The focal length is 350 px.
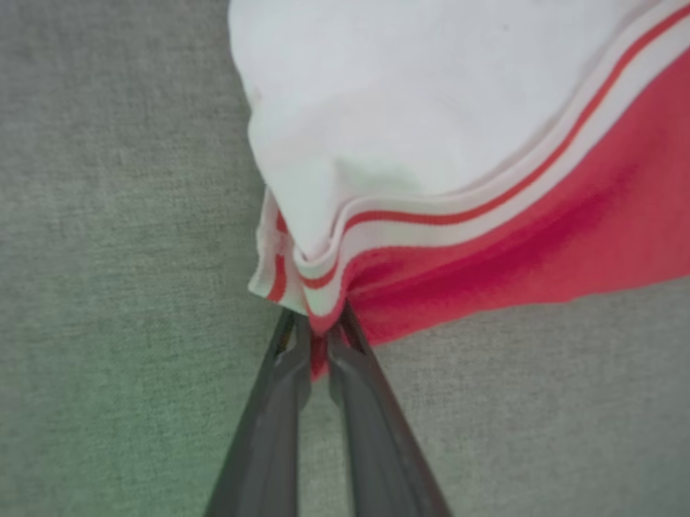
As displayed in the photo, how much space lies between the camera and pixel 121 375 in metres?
0.091

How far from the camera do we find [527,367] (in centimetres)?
13.6

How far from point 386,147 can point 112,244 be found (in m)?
0.079

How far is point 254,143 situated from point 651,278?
156 millimetres

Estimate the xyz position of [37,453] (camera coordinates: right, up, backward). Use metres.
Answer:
(-0.084, -0.054, -0.088)

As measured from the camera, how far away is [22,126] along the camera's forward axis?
7.9cm

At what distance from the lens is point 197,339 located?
0.310 ft

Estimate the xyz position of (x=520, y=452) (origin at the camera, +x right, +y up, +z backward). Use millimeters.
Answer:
(66, -73, -137)

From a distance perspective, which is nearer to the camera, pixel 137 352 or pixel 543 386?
pixel 137 352

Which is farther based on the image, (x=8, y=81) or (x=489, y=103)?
(x=489, y=103)

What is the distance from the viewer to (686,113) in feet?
0.418

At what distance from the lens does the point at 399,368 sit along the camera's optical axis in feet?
0.400

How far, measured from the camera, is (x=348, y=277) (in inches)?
3.94

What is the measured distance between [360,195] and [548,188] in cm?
6.6

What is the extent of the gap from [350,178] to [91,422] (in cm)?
9.9

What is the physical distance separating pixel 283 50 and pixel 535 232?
0.098m

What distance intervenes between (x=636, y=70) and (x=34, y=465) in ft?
0.734

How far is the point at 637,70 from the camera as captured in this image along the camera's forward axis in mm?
120

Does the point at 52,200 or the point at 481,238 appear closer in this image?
the point at 52,200

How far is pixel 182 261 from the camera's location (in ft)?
0.298

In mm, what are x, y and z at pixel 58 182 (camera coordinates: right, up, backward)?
(-73, 19, -82)
